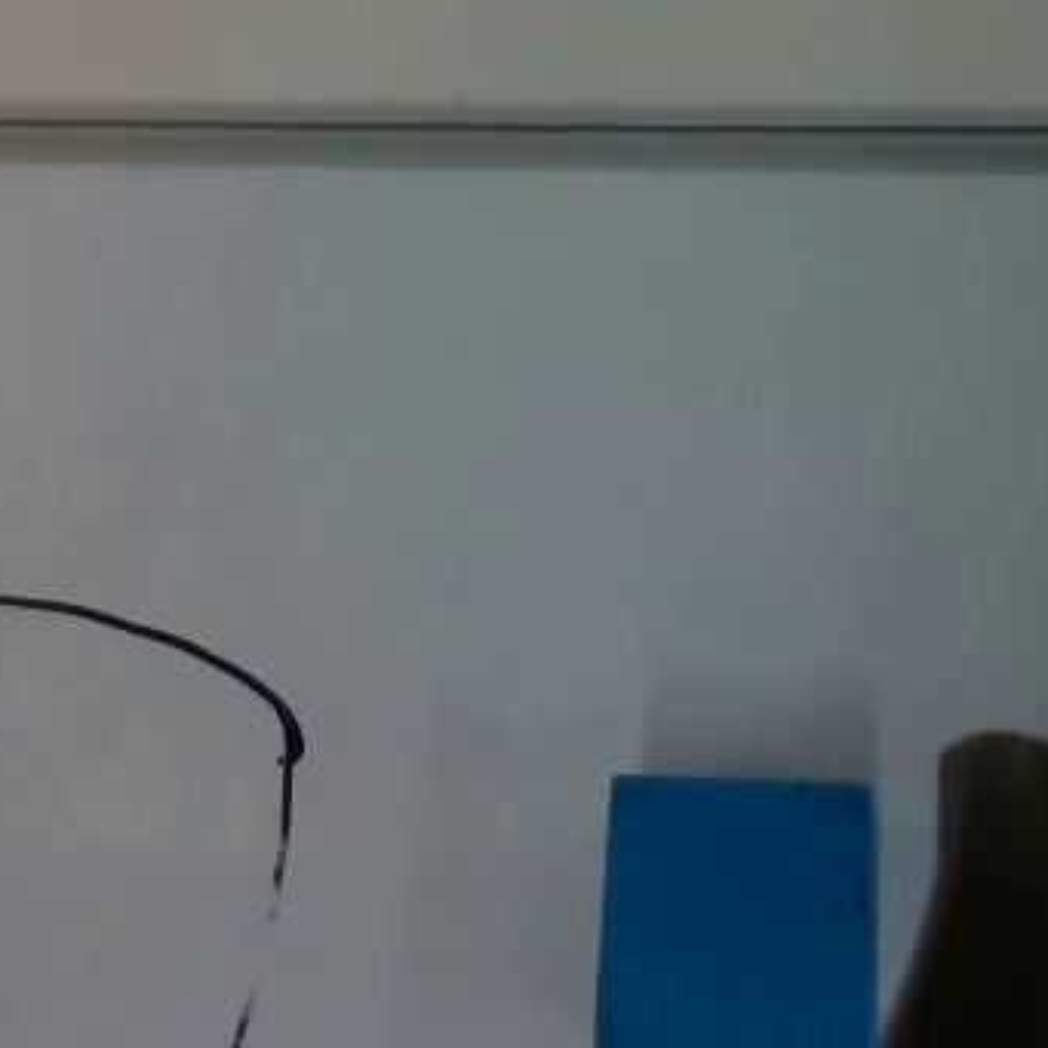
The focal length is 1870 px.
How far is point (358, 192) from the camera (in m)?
0.467
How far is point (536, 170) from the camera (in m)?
0.464
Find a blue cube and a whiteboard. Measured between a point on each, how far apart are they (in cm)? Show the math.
Blue cube: pixel (742, 880), depth ~ 34.9 cm
Whiteboard: pixel (570, 477), depth ~ 43.3 cm
Gap in the image plane ~ 8.1 cm
Depth gap = 43.3 - 34.9 = 8.4 cm
Straight-line distance = sqrt(gap in the image plane**2 + depth gap**2) = sqrt(8.1**2 + 8.4**2) = 11.7 cm
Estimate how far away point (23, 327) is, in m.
0.463
